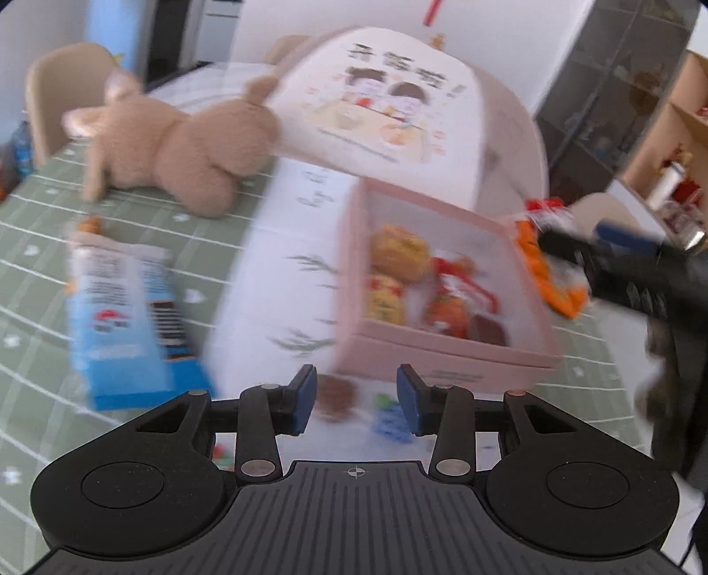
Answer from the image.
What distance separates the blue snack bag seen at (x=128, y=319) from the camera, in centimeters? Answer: Approximately 18.0 cm.
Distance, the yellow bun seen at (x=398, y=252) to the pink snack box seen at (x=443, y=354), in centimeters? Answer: Somewhere around 12.6 cm.
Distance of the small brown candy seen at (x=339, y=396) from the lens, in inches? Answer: Around 9.5 in.
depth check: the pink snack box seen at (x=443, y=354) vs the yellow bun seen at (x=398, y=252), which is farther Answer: I'd go with the yellow bun.
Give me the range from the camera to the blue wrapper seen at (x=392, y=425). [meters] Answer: Its depth is about 0.238 m.
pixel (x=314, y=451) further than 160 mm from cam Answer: Yes
